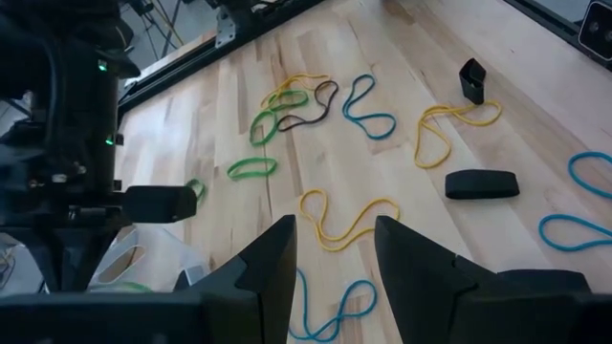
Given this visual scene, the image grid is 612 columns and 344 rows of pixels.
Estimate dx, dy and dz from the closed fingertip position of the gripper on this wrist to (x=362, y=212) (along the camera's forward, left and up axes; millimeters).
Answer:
(203, -44, -19)

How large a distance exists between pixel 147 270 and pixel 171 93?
41.9 centimetres

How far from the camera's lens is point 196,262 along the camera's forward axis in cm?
37.2

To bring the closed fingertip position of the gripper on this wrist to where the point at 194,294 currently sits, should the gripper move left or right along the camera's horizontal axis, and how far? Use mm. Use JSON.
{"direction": "left", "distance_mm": 23}

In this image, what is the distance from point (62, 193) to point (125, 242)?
0.233m

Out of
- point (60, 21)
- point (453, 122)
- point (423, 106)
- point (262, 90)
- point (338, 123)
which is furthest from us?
point (262, 90)

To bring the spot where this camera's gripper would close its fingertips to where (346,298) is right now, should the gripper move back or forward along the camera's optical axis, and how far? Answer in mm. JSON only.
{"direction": "forward", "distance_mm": 163}

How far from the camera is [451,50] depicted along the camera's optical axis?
38.8 centimetres

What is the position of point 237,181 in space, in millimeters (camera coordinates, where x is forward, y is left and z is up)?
(421, 97, -8)

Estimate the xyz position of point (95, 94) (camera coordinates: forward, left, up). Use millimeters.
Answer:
(238, 166, 63)

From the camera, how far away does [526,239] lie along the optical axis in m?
0.239

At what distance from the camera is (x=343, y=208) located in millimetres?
325

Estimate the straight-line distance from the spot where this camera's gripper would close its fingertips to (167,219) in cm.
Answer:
16.2

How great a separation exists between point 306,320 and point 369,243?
0.296 feet

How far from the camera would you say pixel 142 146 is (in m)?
0.594

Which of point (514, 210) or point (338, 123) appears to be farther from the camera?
point (338, 123)

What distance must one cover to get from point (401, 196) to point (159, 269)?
310mm

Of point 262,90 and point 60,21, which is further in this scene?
point 262,90

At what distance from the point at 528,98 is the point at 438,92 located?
0.089 m

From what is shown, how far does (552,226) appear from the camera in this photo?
0.774ft

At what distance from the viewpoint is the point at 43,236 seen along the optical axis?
0.757 ft

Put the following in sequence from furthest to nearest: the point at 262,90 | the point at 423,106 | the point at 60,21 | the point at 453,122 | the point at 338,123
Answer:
1. the point at 262,90
2. the point at 338,123
3. the point at 423,106
4. the point at 453,122
5. the point at 60,21

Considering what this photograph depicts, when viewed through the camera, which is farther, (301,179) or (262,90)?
(262,90)

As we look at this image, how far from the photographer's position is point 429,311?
6.9 cm

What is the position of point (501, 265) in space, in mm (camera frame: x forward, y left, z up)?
(236, -148, -70)

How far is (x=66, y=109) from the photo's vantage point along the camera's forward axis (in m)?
0.222

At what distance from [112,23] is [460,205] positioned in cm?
34.0
